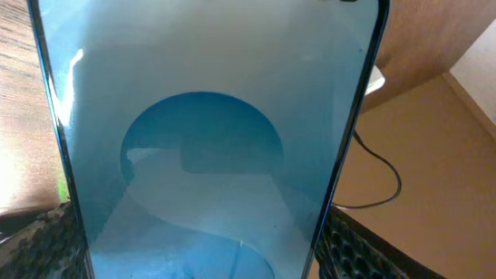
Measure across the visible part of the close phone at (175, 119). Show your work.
Actual span: about 7.8 cm
Edge pixels: (52, 115), (353, 127)
Apparent span = sqrt((353 - 52)^2 + (127 - 115)^2) = 301 px
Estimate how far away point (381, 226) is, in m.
0.732
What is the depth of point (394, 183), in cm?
73.8
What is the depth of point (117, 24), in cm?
6.7
